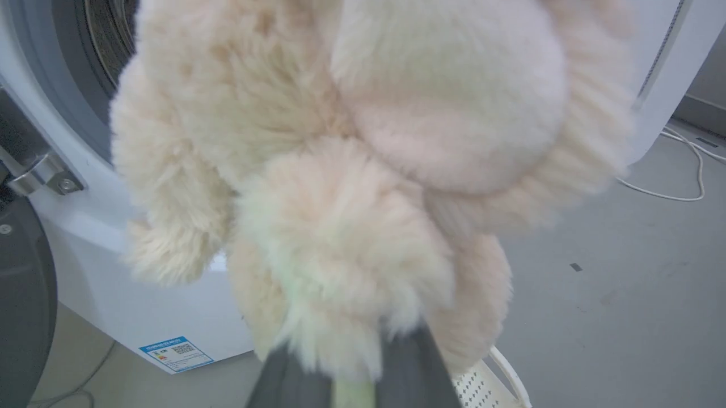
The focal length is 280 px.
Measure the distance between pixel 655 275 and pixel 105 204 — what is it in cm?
93.3

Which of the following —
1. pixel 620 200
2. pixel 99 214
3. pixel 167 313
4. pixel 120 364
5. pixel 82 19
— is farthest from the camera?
pixel 620 200

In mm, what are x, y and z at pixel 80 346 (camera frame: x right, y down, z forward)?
(-596, 319, 561)

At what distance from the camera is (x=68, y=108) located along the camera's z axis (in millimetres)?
219

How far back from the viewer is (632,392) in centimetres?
40.4

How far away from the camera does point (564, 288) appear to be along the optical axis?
553 millimetres

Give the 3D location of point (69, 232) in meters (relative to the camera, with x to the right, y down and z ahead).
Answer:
(-0.290, 0.034, 0.266)

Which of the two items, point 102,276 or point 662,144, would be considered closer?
point 102,276

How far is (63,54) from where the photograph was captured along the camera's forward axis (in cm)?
19.9

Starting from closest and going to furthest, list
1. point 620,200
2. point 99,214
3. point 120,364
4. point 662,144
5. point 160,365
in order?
1. point 99,214
2. point 160,365
3. point 120,364
4. point 620,200
5. point 662,144

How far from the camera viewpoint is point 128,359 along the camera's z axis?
0.533m

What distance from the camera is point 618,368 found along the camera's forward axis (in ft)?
1.416

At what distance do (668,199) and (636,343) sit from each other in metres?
0.475

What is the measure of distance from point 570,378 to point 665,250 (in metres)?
0.412

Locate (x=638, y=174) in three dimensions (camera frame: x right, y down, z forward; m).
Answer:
(0.811, -0.067, 0.770)

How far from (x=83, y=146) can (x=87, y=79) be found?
59 mm

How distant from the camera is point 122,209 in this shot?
0.940 feet

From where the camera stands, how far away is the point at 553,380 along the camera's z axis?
433 mm

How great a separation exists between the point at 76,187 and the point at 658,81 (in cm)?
100.2

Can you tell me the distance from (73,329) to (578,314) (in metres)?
1.065

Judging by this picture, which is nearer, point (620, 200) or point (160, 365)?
point (160, 365)

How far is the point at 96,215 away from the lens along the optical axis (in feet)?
0.918

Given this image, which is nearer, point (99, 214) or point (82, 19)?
point (82, 19)
